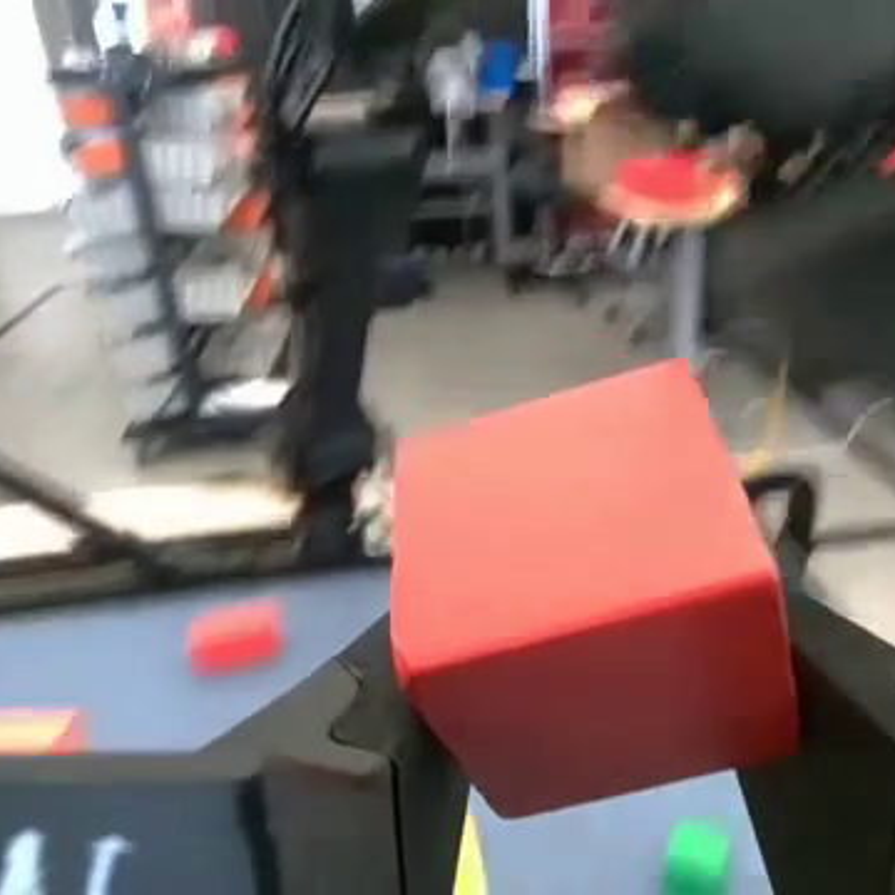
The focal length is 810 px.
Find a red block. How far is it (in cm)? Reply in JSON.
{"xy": [237, 635], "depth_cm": 59.5}
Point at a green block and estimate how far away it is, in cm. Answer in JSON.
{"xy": [699, 846], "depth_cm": 42.0}
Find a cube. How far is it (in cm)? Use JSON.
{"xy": [21, 732], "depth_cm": 51.1}
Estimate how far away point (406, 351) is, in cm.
349.0
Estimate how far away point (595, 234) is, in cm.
417.1
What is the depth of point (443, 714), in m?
0.072
